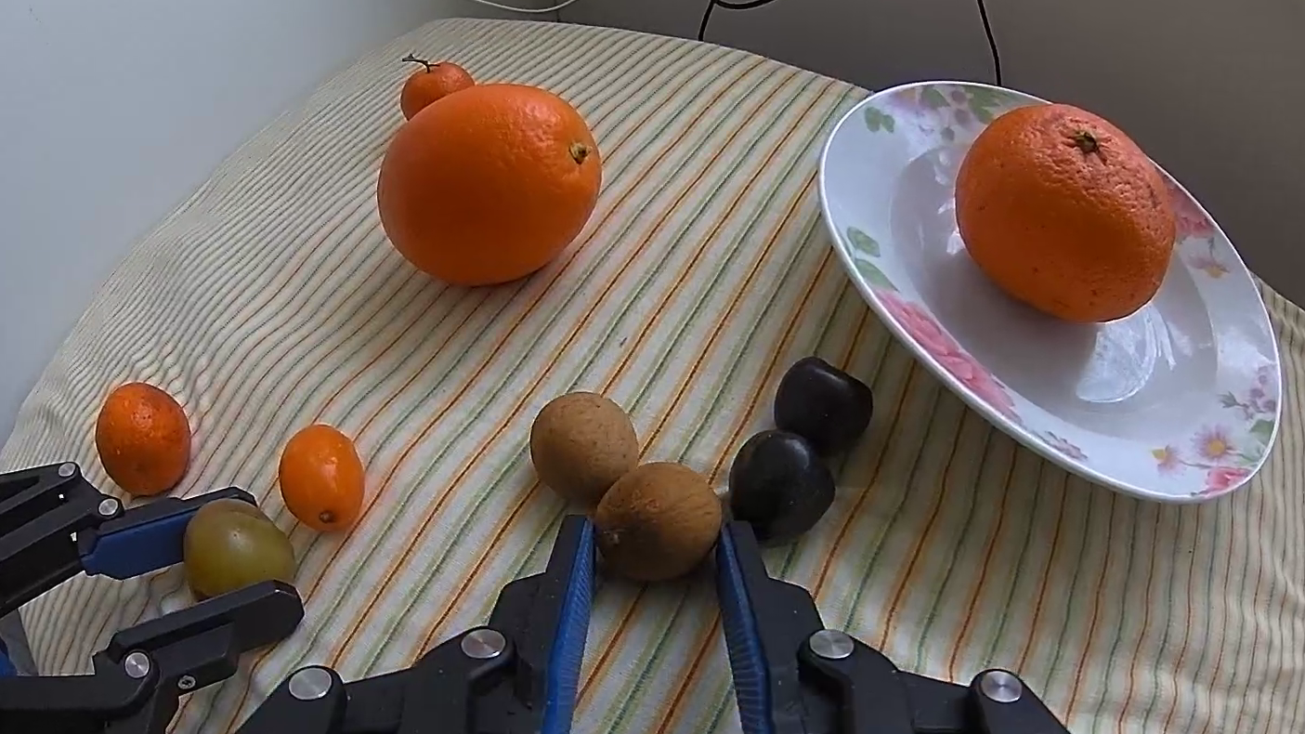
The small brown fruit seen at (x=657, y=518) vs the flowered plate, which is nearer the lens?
The small brown fruit.
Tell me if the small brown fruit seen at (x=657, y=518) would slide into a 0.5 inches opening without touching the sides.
No.
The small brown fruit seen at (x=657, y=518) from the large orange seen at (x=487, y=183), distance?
3.9 inches.
